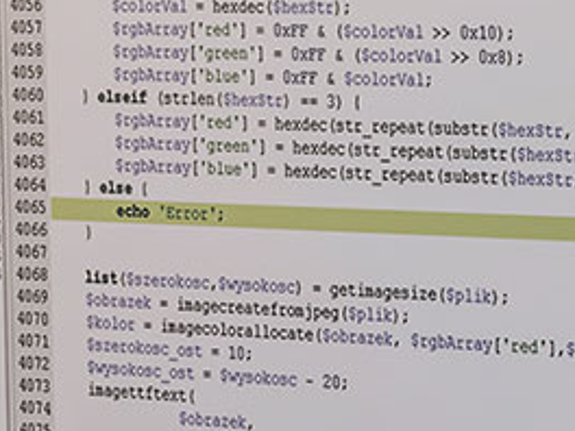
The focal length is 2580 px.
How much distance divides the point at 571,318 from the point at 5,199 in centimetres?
23

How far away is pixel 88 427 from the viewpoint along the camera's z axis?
1.10 metres

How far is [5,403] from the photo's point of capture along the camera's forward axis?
3.60 ft

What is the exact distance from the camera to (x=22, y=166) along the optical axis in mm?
1075

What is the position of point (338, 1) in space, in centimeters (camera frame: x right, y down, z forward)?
(2, -8, 104)

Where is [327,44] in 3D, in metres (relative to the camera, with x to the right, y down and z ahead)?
(0.01, -0.07, 1.05)

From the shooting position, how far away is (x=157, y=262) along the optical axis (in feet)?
3.53

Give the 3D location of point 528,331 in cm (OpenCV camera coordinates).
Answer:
(9, 5, 104)

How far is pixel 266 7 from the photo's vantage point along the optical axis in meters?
1.05

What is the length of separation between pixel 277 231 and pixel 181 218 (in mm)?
39

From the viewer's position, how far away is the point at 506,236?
3.42ft

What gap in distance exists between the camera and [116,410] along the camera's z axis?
109cm

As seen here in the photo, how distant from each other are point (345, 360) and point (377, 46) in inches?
5.0

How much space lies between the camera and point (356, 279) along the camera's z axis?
1.06m

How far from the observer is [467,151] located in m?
1.04

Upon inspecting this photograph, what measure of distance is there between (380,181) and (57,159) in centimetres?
13
